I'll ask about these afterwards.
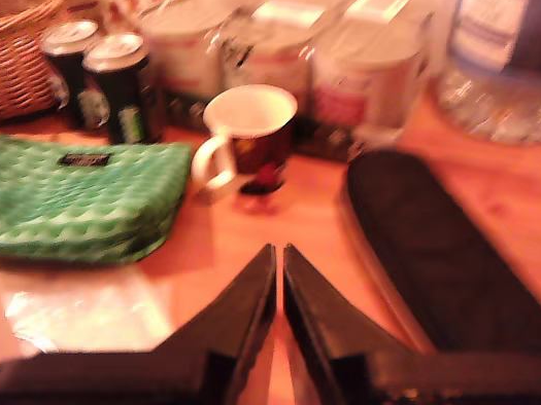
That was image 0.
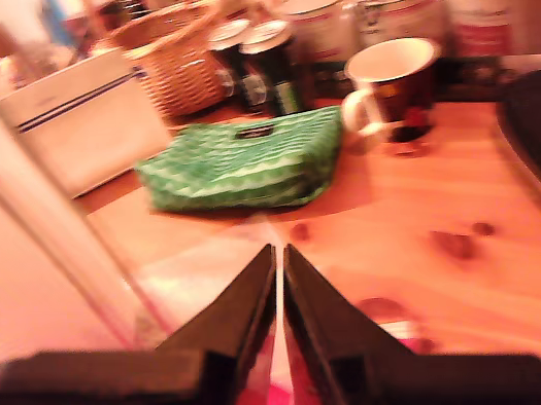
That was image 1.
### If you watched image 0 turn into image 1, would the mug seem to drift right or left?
Right

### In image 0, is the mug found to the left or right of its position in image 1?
Left

